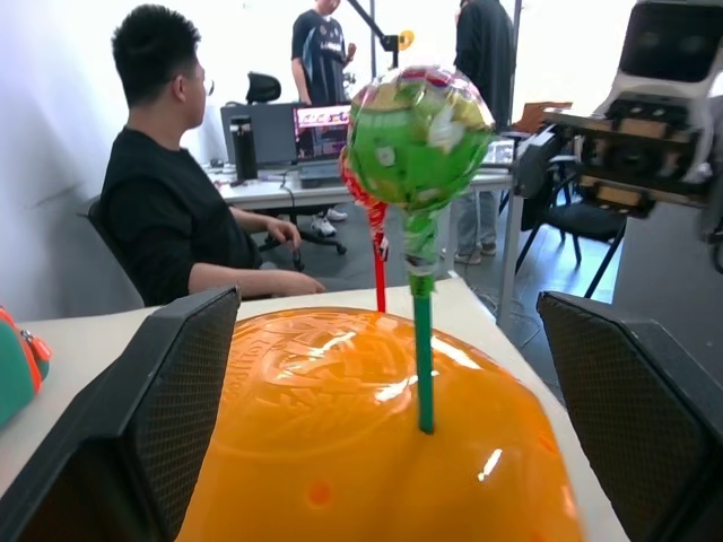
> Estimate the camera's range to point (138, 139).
947 mm
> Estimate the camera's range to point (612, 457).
74 mm
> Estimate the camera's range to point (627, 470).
71 mm
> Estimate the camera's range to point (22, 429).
425 mm
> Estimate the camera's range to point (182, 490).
69 mm
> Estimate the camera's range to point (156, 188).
899 mm
